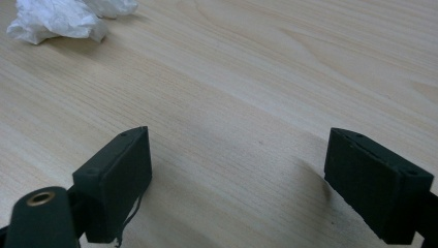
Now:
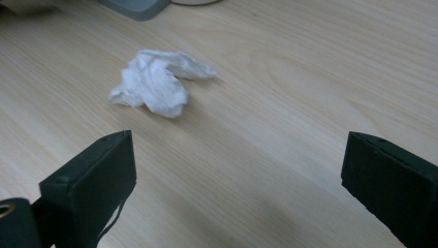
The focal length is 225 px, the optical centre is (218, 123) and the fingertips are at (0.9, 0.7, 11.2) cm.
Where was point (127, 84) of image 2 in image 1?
[21, 5]
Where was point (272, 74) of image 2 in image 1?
[201, 11]
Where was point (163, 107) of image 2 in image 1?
[63, 26]
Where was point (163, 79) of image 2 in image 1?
[68, 2]
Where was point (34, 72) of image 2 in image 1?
out of view
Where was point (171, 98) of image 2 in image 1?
[77, 20]
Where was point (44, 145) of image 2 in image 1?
out of view
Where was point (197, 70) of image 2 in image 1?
[114, 1]
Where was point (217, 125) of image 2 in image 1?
[140, 57]
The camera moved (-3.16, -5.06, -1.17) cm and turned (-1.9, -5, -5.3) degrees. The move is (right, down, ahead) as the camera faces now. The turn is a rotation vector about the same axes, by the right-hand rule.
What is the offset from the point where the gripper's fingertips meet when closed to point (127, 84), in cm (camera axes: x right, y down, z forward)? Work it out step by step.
Same point in image 1: (21, 5)
Lens distortion: small
Corrected for the turn = (21, 5) rotated by (1.9, 5, 5.3) degrees = (61, -13)
Parallax in y = -13 − 84 = -97 px
Pixels from centre = -13 − 123 = -136 px
Depth = (focal length × move down − pixels from centre × move ahead) ÷ parallax = (225 × (-5.06) − (-136) × (-1.17)) ÷ (-97) = (-1138.5 − 159.12) ÷ (-97) = -1297.62 ÷ (-97) = 13.4 cm
Right of the camera = (x − centre x) × depth ÷ focal length = (127 − 218) × 13.4 ÷ 225 = -5.4 cm
Down from the camera = (y − centre y) × depth ÷ focal length = (84 − 123) × 13.4 ÷ 225 = -2.3 cm
From the fingertips = (right, down, depth) − fingertips = (-5.4, -2.3, 13.4) − (0.9, 0.7, 11.2) = (-6.3, -3.0, 2.2) cm
Between the fingers? no
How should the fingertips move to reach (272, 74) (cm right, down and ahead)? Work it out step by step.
Same point in image 1: (201, 11)
Lens distortion: small
Corrected for the turn = (201, 11) rotated by (1.9, 5, 5.3) degrees = (231, 1)
Parallax in y = 1 − 74 = -73 px
Pixels from centre = 1 − 123 = -122 px
Depth = (focal length × move down − pixels from centre × move ahead) ÷ parallax = (225 × (-5.06) − (-122) × (-1.17)) ÷ (-73) = (-1138.5 − 142.74) ÷ (-73) = -1281.24 ÷ (-73) = 17.6 cm
Right of the camera = (x − centre x) × depth ÷ focal length = (272 − 218) × 17.6 ÷ 225 = 4.2 cm
Down from the camera = (y − centre y) × depth ÷ focal length = (74 − 123) × 17.6 ÷ 225 = -3.8 cm
From the fingertips = (right, down, depth) − fingertips = (4.2, -3.8, 17.6) − (0.9, 0.7, 11.2) = (3.3, -4.5, 6.4) cm
Between the fingers? no
